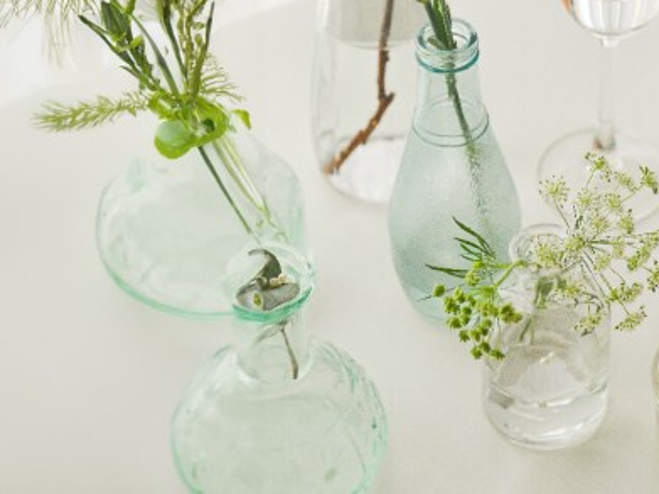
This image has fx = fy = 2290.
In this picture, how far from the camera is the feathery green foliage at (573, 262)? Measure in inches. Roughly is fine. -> 47 inches
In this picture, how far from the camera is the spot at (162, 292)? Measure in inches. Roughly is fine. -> 52 inches
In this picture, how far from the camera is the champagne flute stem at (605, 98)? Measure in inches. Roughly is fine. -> 56 inches
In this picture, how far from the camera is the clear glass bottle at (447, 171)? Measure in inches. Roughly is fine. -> 50 inches
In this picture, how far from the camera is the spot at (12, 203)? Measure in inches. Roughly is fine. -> 56 inches
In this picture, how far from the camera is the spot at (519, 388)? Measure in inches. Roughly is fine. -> 49 inches
